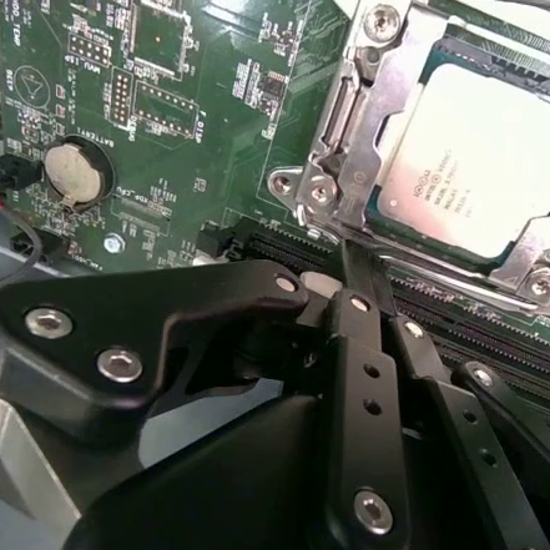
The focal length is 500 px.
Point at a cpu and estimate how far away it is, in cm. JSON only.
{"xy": [495, 157], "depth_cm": 12.7}
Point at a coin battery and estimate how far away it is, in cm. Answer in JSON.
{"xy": [76, 171], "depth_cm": 16.1}
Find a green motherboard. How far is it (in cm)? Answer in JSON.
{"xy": [186, 139], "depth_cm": 15.3}
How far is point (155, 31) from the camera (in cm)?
13.7
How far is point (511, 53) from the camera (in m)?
0.117
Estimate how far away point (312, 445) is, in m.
0.081
